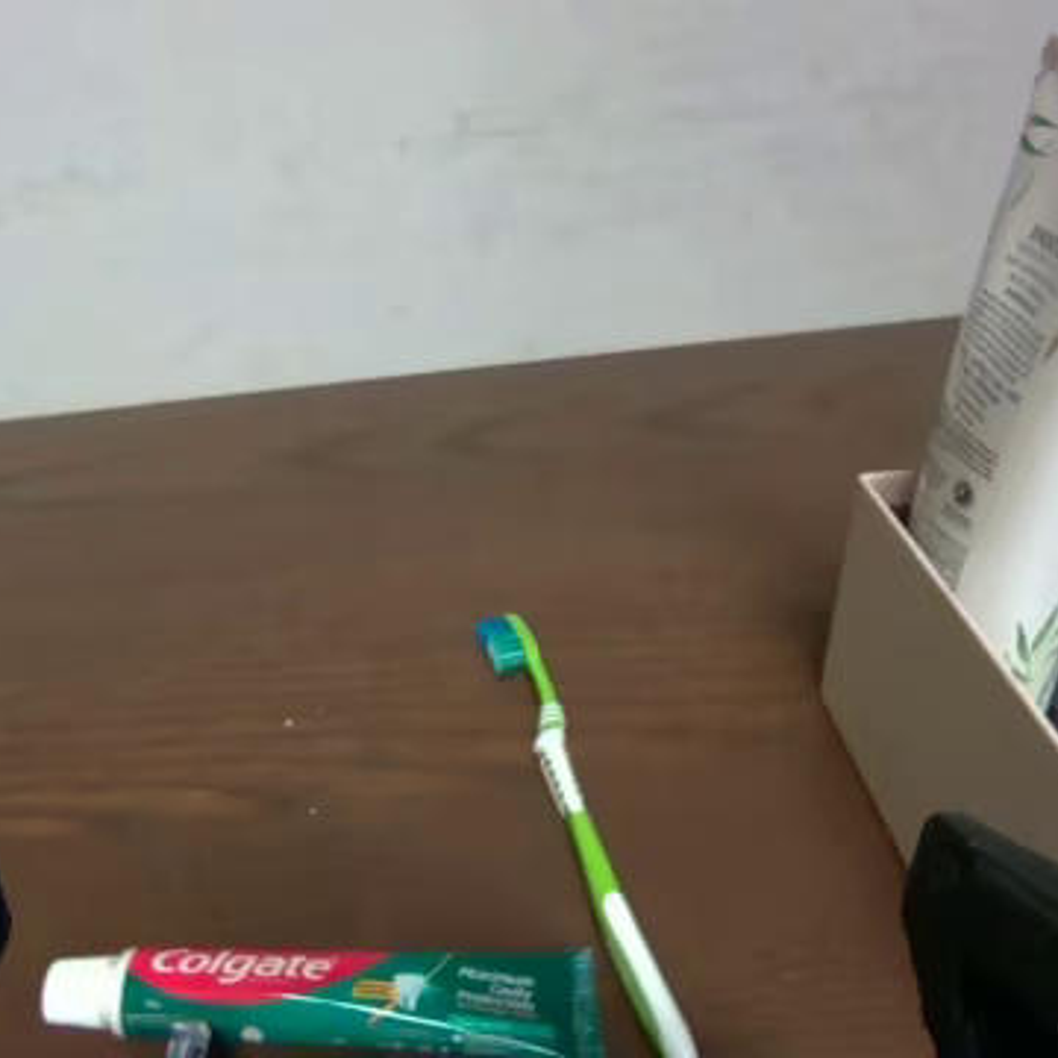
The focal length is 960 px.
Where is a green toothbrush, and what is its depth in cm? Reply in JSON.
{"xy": [504, 633], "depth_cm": 38.0}
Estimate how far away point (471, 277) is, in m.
0.594
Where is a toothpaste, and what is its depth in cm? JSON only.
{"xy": [401, 1000], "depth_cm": 24.4}
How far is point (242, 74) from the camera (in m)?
0.524
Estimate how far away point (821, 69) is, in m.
0.545
